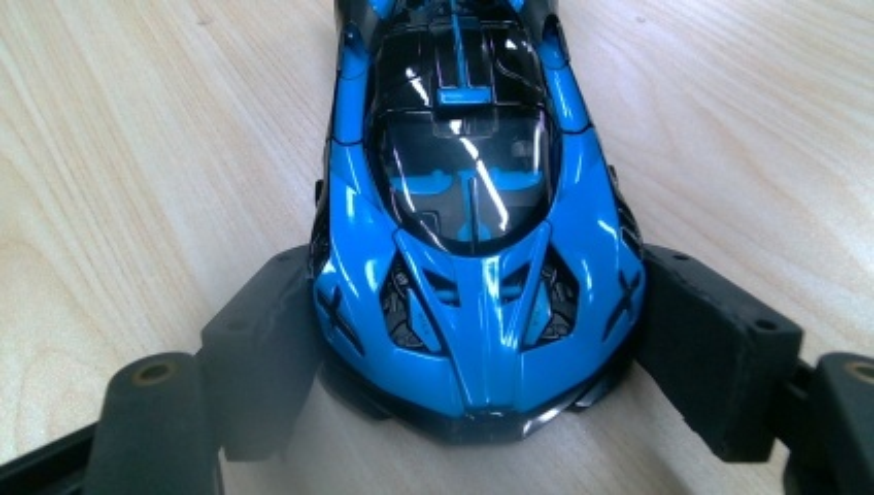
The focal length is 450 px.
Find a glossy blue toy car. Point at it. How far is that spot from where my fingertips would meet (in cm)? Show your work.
Where the fingertips would meet: at (471, 273), depth ~ 11.2 cm
Glossy blue toy car: at (477, 267), depth ~ 7.7 cm
Forward = object depth - fingertip depth = 7.7 - 11.2 = -3.5 cm
Right of the fingertips ~ -0.2 cm
Down from the fingertips ~ -0.3 cm
Total distance = sqrt(forward**2 + right**2 + down**2) = sqrt((-3.5)**2 + (-0.2)**2 + (-0.3)**2) = 3.5 cm
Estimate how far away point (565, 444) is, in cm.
9.2
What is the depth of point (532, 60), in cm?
9.4
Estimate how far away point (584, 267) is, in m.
0.077
